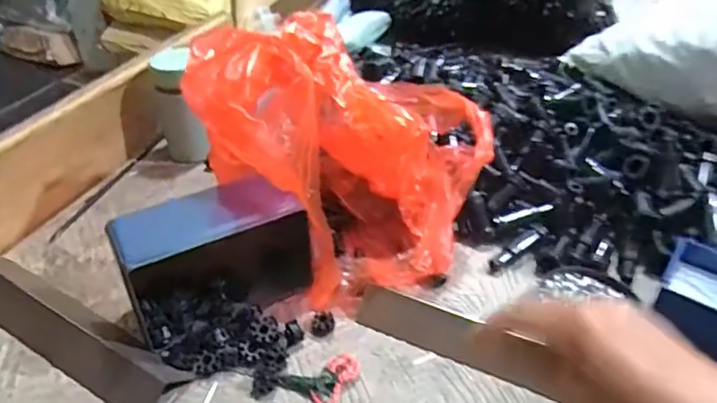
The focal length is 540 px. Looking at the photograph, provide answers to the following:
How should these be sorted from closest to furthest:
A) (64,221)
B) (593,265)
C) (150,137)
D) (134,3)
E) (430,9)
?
(593,265), (64,221), (150,137), (430,9), (134,3)

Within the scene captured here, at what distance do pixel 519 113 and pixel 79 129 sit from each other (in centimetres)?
47.5

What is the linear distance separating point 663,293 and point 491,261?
0.14 metres

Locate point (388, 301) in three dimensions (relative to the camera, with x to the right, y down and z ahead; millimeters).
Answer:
(25, 83, 447)

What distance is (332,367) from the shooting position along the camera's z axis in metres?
0.41

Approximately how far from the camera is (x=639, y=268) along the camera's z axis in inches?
20.49

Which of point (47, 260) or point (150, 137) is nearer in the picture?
point (47, 260)

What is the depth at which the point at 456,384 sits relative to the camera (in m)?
0.41

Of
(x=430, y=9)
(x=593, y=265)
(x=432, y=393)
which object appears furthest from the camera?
(x=430, y=9)

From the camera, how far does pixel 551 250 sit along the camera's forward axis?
0.51 m

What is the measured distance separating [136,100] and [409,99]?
330 mm

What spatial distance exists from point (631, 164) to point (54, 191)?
603 mm

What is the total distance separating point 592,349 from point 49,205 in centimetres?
52.6

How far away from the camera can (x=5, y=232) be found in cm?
51.1

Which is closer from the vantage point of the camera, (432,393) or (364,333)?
(432,393)

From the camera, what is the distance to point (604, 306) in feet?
0.86

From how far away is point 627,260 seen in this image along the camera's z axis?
514 millimetres

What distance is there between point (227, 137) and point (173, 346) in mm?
170

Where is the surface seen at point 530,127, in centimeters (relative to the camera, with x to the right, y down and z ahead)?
(19.2, -8.3, 61.3)

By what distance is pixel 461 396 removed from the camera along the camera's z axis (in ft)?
1.31

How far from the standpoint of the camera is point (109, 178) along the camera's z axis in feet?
1.98

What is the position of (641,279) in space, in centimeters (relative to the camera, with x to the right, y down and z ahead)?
(26.6, 7.4, 51.6)

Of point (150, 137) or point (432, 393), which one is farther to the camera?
point (150, 137)
